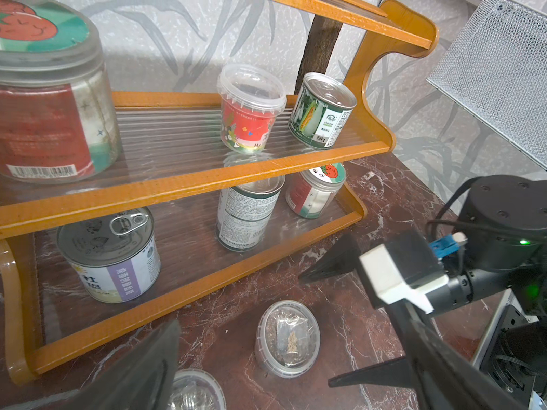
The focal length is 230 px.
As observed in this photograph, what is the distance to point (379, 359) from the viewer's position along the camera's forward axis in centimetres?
32.1

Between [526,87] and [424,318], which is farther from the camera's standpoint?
[526,87]

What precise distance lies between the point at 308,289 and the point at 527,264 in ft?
0.820

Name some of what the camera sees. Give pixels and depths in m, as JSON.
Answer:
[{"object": "blurred tomato-lid jar", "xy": [33, 106], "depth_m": 0.141}]

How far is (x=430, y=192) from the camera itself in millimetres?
645

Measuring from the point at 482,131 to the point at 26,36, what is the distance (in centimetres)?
83.9

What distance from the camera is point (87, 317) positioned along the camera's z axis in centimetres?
26.5

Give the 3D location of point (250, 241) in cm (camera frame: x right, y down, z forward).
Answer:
(-3.2, 4.7, 32.7)

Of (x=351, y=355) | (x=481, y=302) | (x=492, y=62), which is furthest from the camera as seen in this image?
(x=492, y=62)

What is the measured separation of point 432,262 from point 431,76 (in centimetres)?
62.3

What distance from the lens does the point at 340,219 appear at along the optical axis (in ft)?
1.428

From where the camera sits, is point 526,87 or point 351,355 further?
point 526,87

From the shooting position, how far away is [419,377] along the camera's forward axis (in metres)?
0.081

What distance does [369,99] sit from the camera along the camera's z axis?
0.818 metres

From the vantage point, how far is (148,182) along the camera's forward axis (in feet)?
0.652

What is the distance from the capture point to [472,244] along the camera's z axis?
186 mm

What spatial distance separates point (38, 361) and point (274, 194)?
25.5 cm

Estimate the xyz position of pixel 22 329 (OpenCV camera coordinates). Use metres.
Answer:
(-0.217, 0.101, 0.217)
